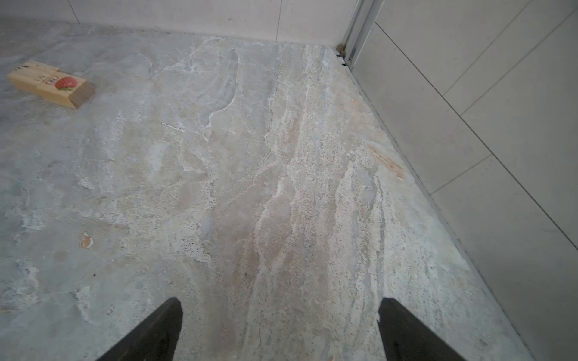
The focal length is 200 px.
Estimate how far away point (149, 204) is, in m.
0.18
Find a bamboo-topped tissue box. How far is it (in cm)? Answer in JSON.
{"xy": [75, 87], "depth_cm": 20.9}
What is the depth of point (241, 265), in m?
0.17
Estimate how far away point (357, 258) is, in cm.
19.2
